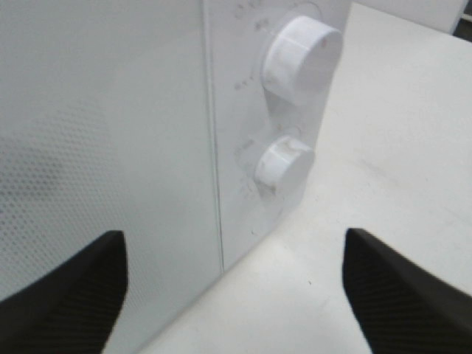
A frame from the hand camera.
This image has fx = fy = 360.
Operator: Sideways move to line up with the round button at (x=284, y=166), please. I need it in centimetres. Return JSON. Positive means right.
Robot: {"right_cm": 3.6}
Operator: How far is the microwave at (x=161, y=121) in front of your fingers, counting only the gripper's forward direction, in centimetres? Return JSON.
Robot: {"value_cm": 6.2}
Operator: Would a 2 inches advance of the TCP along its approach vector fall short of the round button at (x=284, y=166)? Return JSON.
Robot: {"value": true}
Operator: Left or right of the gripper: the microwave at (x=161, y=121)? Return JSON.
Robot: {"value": "left"}
